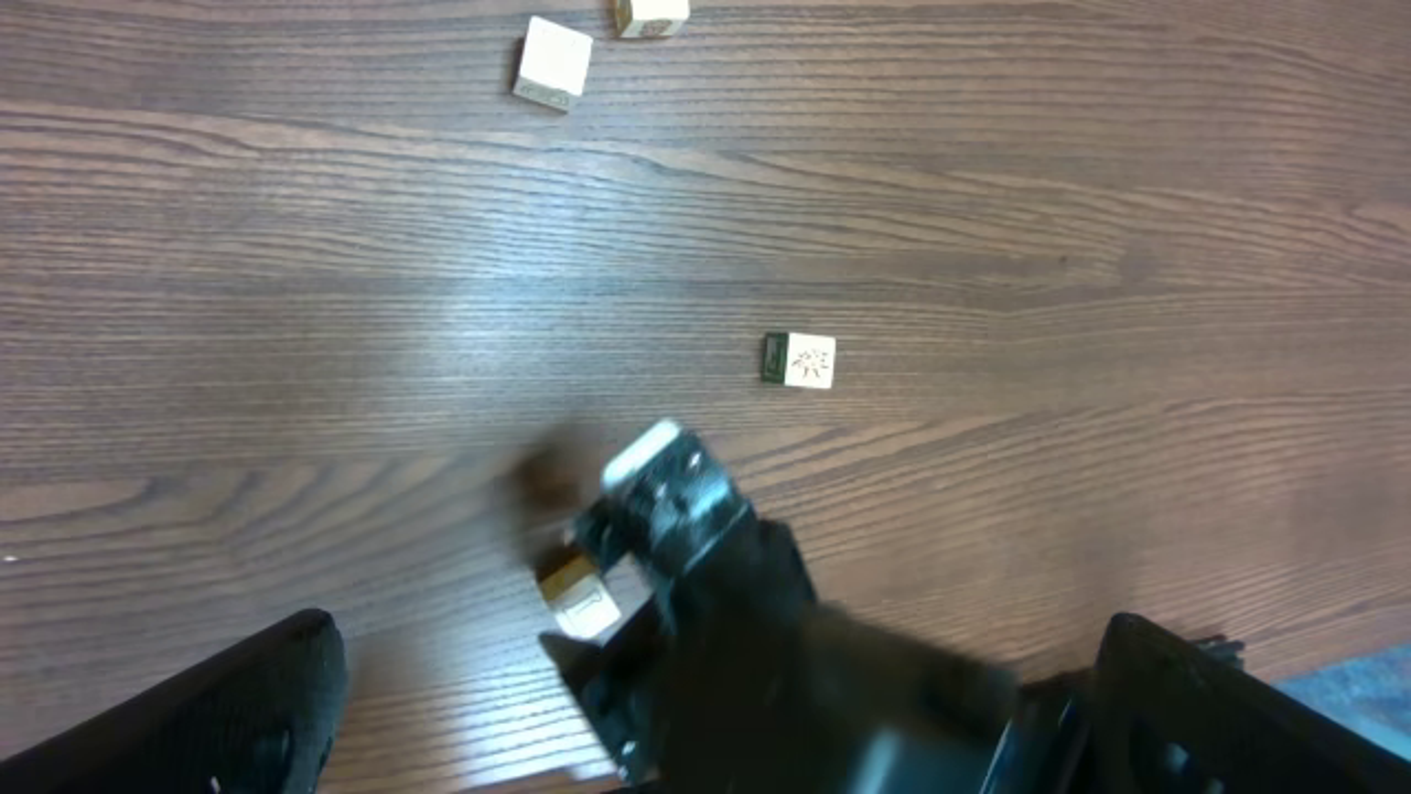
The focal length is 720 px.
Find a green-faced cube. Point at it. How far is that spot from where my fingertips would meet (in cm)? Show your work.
Where the fingertips would meet: at (700, 652), depth ≈ 9.5 cm
Green-faced cube: at (801, 353), depth ≈ 40.4 cm
Forward = object depth − fingertip depth = 40.4 − 9.5 = 30.9 cm
Right of the fingertips ≈ 5.3 cm
Down from the fingertips ≈ -5.9 cm
Straight-line distance = √(forward² + right² + down²) = √(30.9² + 5.3² + (-5.9)²) = 31.9 cm
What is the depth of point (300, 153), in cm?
33.1
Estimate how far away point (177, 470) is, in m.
0.325
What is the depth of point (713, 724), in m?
0.172
